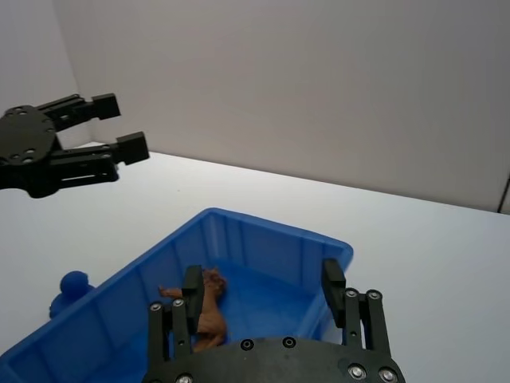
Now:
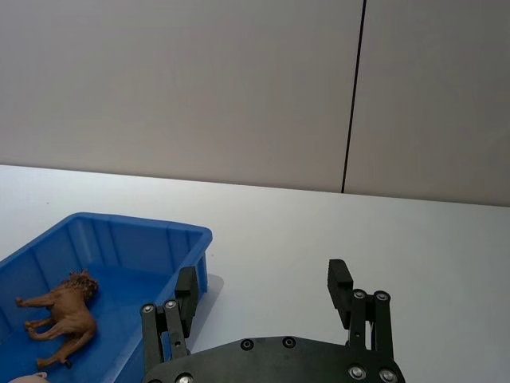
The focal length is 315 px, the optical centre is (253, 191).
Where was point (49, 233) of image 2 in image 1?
[187, 226]
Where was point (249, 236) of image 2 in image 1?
[383, 252]
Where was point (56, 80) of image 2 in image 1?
[192, 74]
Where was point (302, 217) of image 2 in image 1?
[448, 237]
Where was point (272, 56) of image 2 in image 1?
[428, 43]
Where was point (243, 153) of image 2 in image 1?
[375, 155]
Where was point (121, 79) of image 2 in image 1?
[252, 72]
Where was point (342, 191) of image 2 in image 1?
[498, 210]
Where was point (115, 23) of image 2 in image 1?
[252, 15]
